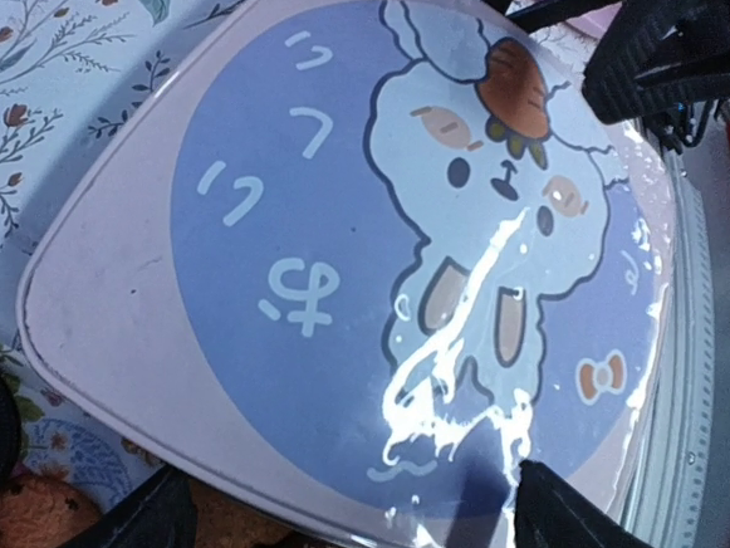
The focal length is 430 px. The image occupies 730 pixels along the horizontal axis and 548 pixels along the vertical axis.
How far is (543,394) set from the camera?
10.8 cm

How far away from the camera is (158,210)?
0.277ft

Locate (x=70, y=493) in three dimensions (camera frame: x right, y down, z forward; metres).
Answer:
(-0.090, 0.068, 0.099)

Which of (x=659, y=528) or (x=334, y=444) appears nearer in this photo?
(x=334, y=444)

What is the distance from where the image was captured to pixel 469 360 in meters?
0.101

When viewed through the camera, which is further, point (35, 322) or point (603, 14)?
point (603, 14)

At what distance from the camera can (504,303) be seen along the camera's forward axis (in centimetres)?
10.8

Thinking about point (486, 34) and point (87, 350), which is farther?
point (486, 34)

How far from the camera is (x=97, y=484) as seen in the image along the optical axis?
0.107 meters

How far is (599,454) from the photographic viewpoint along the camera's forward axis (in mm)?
110

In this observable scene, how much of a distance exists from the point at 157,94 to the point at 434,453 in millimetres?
110

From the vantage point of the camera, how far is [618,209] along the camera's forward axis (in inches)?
5.41

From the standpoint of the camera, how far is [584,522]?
6.3 cm

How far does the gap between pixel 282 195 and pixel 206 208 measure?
0.056 feet

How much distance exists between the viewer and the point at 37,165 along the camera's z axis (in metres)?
0.125

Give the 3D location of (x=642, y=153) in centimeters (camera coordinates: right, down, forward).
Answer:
(12.1, -5.2, 15.5)

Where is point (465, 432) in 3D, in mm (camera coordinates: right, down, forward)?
(24, 38, 97)

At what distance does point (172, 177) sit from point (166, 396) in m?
0.047

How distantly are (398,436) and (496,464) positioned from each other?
2.9 cm

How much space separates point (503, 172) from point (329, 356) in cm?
7.2

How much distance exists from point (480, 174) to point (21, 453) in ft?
0.542

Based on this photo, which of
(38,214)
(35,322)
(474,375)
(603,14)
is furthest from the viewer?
(603,14)

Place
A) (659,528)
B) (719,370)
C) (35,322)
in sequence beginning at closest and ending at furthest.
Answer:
(35,322)
(659,528)
(719,370)
